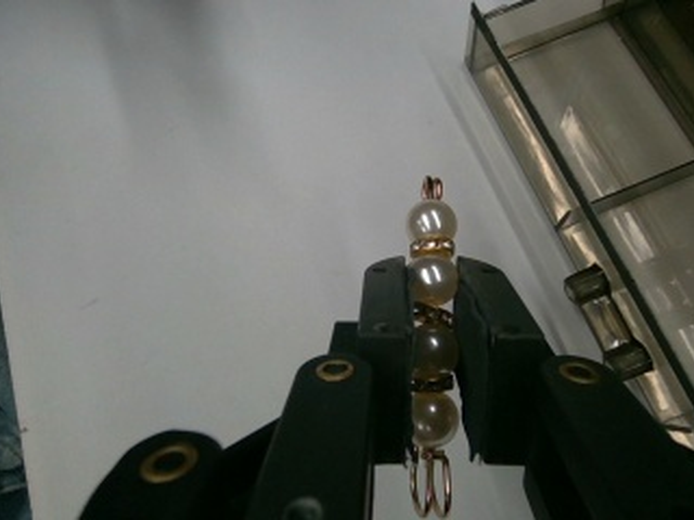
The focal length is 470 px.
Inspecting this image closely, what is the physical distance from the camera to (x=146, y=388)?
0.538 feet

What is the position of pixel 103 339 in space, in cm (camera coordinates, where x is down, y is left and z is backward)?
(2.8, 8.5, -17.1)

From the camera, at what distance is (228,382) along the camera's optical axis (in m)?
0.16

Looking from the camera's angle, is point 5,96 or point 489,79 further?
point 5,96

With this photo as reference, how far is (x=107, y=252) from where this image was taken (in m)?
0.18

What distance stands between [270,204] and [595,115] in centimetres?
12.8

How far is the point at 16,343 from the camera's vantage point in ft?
0.57

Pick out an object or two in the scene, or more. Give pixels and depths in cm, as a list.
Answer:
- pearl pin (432, 326): 8.5 cm

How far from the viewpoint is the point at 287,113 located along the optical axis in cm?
19.0

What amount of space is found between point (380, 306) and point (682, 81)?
0.557 ft

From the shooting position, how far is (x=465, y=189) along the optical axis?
0.563 feet

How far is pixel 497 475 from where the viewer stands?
14.2 centimetres

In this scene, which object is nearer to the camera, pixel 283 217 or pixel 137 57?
pixel 283 217

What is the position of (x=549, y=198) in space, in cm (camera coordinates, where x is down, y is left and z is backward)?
(-2.1, -7.0, -15.8)

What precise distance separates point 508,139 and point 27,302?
0.612 ft

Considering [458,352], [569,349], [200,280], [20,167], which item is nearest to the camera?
[458,352]

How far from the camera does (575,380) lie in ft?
0.20
